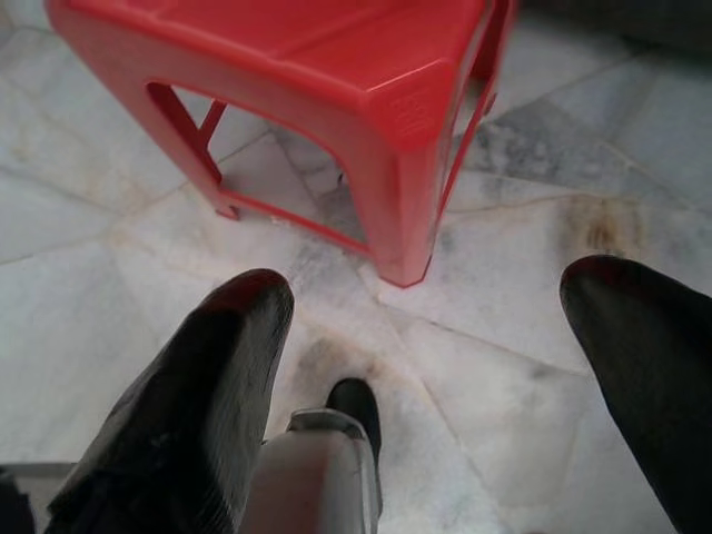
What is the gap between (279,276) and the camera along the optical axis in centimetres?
10.0

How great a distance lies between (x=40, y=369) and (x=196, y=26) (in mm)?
666

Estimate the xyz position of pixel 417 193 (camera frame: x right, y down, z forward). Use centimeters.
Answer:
(4.1, -4.7, 30.2)

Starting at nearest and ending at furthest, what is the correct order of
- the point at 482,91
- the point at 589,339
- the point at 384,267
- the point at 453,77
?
the point at 589,339 < the point at 453,77 < the point at 384,267 < the point at 482,91

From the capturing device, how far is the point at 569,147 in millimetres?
672

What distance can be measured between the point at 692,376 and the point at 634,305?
15 mm

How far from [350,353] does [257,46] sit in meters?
0.487

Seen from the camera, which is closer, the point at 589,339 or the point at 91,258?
the point at 589,339

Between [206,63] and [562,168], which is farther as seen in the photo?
[562,168]

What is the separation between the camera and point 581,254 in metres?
0.648

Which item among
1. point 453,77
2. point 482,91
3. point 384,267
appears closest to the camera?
point 453,77

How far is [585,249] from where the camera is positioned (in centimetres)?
64.9

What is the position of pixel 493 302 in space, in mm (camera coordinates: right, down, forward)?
(194, 56, 640)

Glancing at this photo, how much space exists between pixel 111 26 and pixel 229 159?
0.463 metres

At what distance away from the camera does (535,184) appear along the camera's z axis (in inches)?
26.20

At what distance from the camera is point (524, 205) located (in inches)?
26.03

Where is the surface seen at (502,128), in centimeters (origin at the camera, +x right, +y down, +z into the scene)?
(22.1, -20.4, 68.2)

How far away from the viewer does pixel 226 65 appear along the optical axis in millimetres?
228

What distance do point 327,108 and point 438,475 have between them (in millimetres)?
551

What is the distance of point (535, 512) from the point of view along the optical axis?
0.597 metres

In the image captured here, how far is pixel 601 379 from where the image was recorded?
0.088 m

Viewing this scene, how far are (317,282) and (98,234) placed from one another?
356mm
